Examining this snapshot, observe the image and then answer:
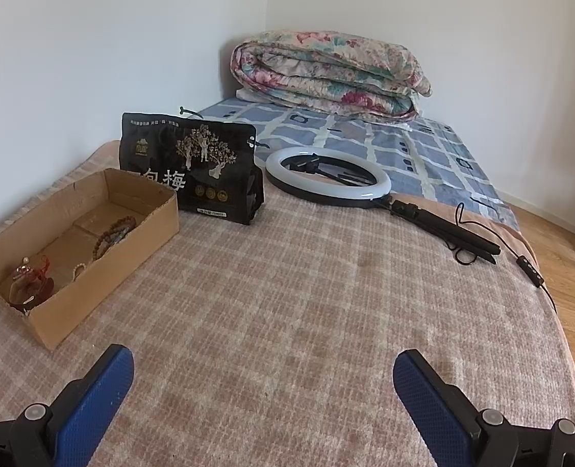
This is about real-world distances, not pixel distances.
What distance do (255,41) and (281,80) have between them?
185 millimetres

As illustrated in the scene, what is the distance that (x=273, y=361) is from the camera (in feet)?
0.938

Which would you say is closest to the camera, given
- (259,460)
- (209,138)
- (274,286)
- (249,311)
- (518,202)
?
(259,460)

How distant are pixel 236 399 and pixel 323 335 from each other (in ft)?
0.383

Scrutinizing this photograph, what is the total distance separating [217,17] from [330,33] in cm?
42.1

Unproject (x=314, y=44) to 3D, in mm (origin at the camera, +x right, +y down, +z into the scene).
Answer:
(111, -686, 988)

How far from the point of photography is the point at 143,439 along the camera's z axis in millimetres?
201

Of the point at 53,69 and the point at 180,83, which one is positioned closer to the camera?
the point at 53,69

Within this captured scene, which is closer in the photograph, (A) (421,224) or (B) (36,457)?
(B) (36,457)

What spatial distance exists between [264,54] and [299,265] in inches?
38.14

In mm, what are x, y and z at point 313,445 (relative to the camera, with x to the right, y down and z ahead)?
(26, 178, 221)

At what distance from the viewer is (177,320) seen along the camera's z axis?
0.310 metres

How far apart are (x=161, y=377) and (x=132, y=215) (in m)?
0.280

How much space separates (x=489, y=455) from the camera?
49mm

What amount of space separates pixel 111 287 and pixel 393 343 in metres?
0.328

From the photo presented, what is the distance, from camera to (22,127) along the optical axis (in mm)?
401

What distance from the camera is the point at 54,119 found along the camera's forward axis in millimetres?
475

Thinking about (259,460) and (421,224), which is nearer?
(259,460)

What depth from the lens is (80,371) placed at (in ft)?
0.785

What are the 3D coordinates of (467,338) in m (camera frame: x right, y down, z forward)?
(0.226, 0.124, 0.330)

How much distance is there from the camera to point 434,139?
1127 mm

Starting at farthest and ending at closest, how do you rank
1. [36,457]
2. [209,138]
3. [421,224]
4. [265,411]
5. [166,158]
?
[421,224], [166,158], [209,138], [265,411], [36,457]

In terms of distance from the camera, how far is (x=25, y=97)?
38.6 centimetres
